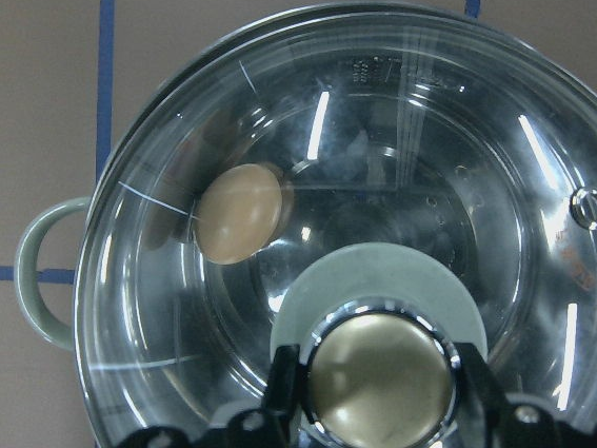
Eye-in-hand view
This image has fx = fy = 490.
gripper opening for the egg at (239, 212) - 4 cm.
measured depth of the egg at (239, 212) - 26 cm.
